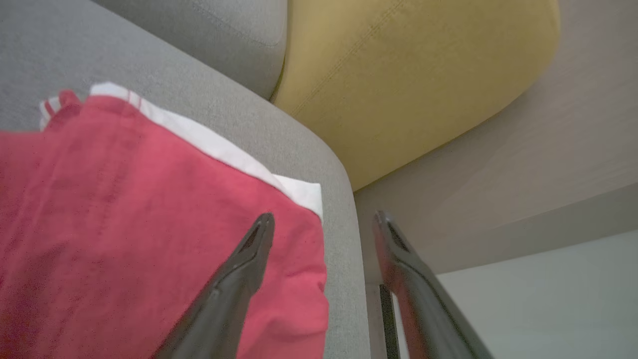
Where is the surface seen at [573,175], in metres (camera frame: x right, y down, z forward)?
(0.355, -0.034, 0.330)

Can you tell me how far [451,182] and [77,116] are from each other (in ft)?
1.68

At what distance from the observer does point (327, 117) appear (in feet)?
1.41

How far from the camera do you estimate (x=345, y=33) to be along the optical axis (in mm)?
339

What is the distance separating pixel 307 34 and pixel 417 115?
0.23 metres

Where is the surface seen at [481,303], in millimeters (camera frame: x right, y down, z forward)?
(402, 257, 600)

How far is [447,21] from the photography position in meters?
0.30

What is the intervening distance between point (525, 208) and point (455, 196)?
10.7cm

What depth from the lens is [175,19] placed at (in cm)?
33.3

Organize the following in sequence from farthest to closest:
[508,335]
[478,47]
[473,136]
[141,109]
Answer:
[508,335] > [473,136] > [478,47] > [141,109]

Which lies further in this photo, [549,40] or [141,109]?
[549,40]

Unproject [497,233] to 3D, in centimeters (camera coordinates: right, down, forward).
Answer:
(31.2, 6.0, 42.7)

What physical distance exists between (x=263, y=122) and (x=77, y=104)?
0.17 metres

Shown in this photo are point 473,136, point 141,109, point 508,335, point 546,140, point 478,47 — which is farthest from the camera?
point 508,335

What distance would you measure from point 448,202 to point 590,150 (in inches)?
8.09

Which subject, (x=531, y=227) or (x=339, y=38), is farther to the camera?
(x=531, y=227)

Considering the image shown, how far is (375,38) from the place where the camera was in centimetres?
32.3

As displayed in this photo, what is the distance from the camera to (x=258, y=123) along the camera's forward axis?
0.931 ft

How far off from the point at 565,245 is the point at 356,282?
1.692ft

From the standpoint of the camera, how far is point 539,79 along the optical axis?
392 millimetres

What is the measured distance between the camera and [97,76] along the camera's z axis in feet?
0.57

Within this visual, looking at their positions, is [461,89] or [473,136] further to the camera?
[473,136]

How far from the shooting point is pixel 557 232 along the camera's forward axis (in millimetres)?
426
